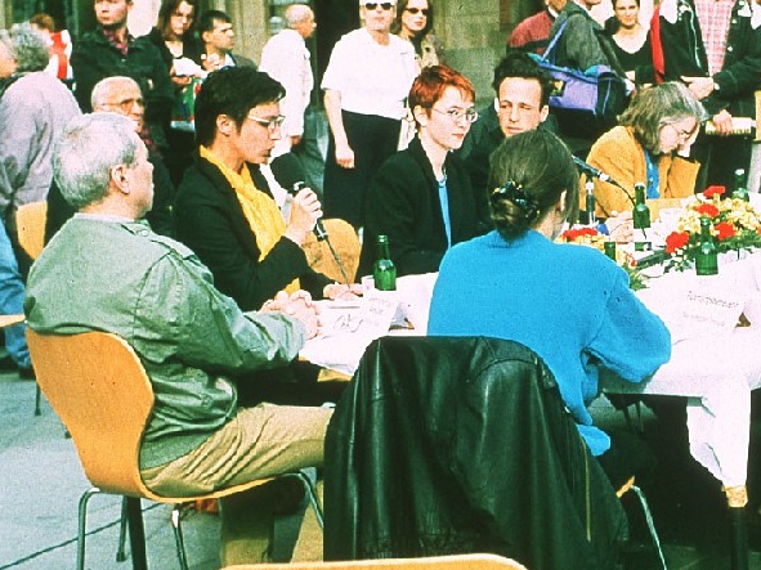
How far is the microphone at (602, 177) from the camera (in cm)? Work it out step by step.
Edges: (573, 163), (633, 198)
True span across the view: about 25.9 cm
Span in pixels = sqrt((633 - 573)^2 + (198 - 163)^2) = 69 px
Focal length: about 1690 px
Distance = focal length * true span / span in pixels = 1690 * 25.9 / 69 = 634.4 cm
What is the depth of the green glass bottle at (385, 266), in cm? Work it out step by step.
Edges: (385, 234), (385, 291)
True span across the view: about 17.5 cm
Span in pixels = 291 - 234 = 57 px
Distance = focal length * true span / span in pixels = 1690 * 17.5 / 57 = 518.9 cm
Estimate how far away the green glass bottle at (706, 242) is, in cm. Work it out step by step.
Edges: (706, 217), (706, 275)
True span across the view: about 17.9 cm
Span in pixels = 275 - 217 = 58 px
Distance = focal length * true span / span in pixels = 1690 * 17.9 / 58 = 521.6 cm
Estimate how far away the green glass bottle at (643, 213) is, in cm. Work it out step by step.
Edges: (641, 184), (641, 251)
True span across the view: about 23.7 cm
Span in pixels = 251 - 184 = 67 px
Distance = focal length * true span / span in pixels = 1690 * 23.7 / 67 = 597.8 cm
